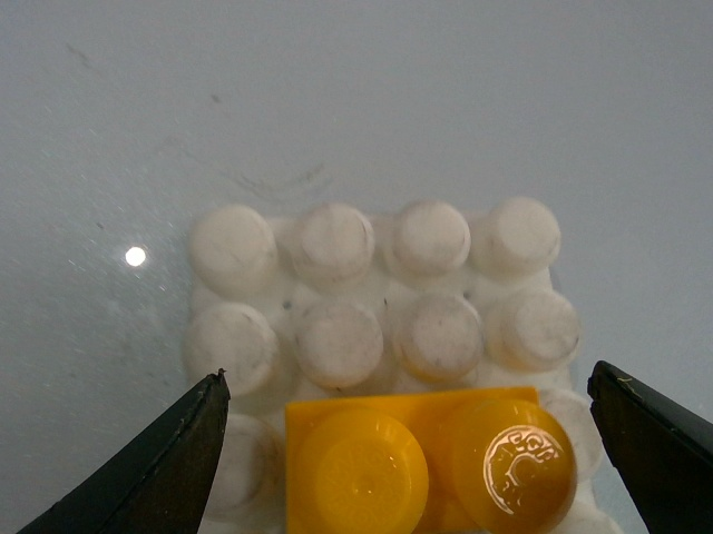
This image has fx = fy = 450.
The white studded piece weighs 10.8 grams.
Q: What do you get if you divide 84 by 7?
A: Dividing 84 by 7 gives 12.
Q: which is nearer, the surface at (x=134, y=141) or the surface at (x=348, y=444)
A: surface at (x=348, y=444)
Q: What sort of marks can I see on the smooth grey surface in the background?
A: It has a few faint scuffs and a curved smudge.
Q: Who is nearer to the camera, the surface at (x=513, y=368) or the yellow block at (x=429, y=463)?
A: yellow block at (x=429, y=463)
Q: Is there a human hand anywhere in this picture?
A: No, there is no human hand in view.
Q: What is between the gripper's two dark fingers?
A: A yellow-orange studded brick
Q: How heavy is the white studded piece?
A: The white studded piece weighs 10.8 grams.
